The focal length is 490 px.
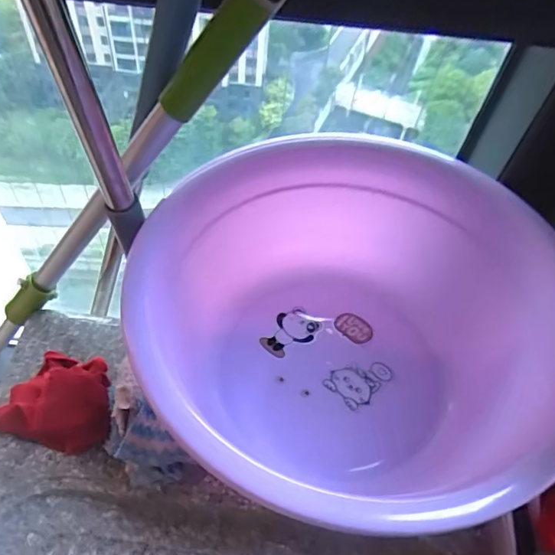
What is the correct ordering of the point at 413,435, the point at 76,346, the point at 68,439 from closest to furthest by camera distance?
the point at 68,439 < the point at 413,435 < the point at 76,346

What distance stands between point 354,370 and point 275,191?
218mm

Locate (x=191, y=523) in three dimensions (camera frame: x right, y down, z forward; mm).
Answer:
(-90, 257, 474)

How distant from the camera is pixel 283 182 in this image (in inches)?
21.76

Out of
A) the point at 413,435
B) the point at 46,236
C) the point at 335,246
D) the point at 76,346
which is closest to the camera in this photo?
the point at 413,435

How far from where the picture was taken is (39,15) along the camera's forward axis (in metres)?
0.319

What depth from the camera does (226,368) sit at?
53.8cm

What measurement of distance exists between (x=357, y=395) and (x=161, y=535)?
0.839ft

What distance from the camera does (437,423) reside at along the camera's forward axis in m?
0.496

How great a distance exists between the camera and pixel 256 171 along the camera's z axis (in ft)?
1.737

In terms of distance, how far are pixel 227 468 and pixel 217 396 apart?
210mm

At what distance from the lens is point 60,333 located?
0.550 meters

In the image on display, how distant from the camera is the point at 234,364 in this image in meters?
0.544

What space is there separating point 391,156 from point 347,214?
0.080m

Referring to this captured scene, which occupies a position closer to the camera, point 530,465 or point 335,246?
point 530,465

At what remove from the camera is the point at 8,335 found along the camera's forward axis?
24.43 inches

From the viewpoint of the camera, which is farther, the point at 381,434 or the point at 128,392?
the point at 381,434

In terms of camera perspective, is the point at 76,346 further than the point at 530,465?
Yes

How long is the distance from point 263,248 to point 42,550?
0.396 metres

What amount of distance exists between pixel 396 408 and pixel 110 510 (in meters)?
0.321

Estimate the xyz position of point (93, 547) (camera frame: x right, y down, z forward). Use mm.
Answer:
(-183, 268, 440)

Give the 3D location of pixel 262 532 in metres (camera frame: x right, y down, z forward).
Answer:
(-0.016, 0.275, 0.492)

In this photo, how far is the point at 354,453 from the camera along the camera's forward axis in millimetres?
496
